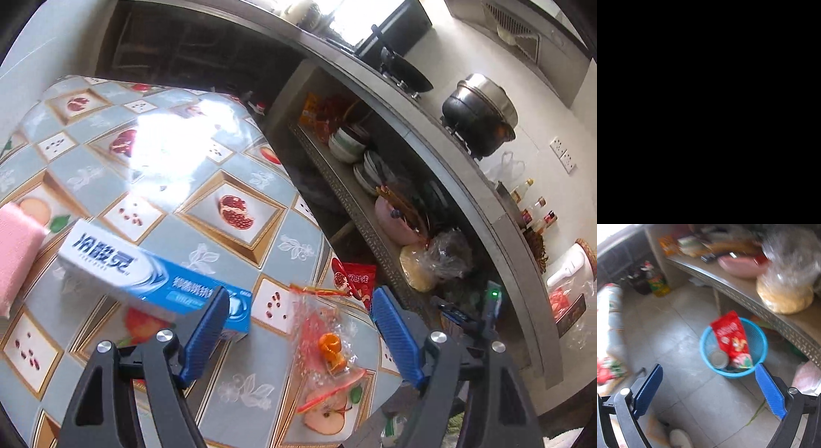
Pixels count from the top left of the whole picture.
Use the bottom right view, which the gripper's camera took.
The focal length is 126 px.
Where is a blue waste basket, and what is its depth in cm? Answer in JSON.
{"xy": [759, 338], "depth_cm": 48.2}
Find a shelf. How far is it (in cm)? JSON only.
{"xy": [747, 289], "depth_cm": 40.9}
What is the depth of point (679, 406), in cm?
54.4
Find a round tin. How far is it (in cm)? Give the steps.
Pixel: (718, 358)
Opposite edges: (711, 352), (726, 366)
Size in pixels = sqrt((726 - 711)^2 + (366 - 352)^2) = 21 px
Actual size: about 7.3 cm
Distance from the camera = focal length * actual size / size in pixels = 126 * 7.3 / 21 = 43.8 cm
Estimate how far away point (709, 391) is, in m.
0.572
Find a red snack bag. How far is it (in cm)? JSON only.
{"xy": [733, 340], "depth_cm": 45.6}
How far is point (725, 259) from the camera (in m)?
0.380
